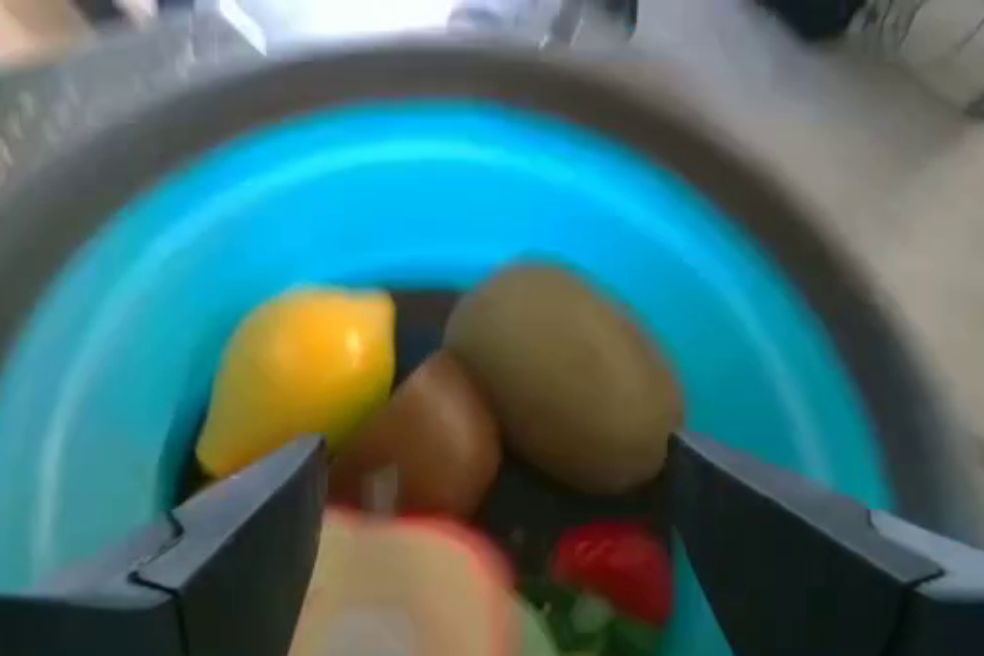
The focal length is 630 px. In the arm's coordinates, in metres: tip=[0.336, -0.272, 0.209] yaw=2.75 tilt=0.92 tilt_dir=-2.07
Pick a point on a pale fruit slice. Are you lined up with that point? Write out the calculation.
Pale fruit slice: pixel (398, 614)
Where the gripper would land if it went straight down: (468, 520)
Error right in the picture ≈ -0.016 m
Error up in the picture ≈ -0.023 m
Picture right, in the arm's axes = (cos(yaw), sin(yaw)) = (cos(2.75), sin(2.75)) = (-0.924, 0.382)
Picture up, in the arm's axes = (-sin(yaw), cos(yaw)) = (-0.382, -0.924)
Move = error right · picture right + error up · picture up = -0.016 · (-0.924, 0.382) + (-0.023) · (-0.382, -0.924) = (0.024, 0.015) m
New position = tip + move = (0.336, -0.272) + (0.024, 0.015) = (0.360, -0.257) m
Length of the move = √(0.024² + 0.015²) = 0.028 m
Lined up (within 0.02 m)? 0.028 ≥ 0.02, so no
